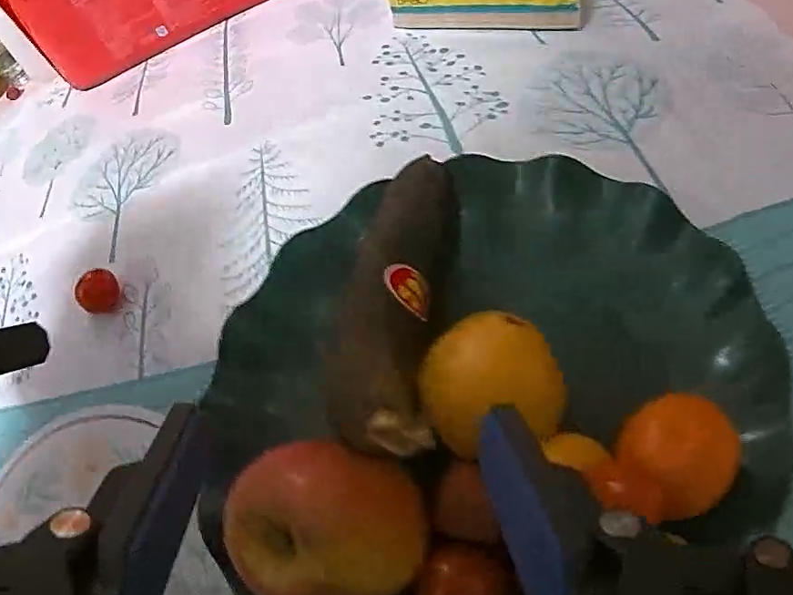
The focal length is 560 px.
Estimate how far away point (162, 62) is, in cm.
47.0
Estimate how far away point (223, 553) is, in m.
0.190
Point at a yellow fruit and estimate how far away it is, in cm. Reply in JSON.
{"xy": [492, 378], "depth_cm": 17.2}
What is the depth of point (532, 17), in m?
0.332
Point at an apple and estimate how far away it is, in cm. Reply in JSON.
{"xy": [323, 530], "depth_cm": 15.3}
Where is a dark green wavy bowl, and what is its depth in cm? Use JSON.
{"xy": [679, 230], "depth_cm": 20.9}
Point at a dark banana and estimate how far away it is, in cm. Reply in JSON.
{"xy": [395, 306], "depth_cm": 21.1}
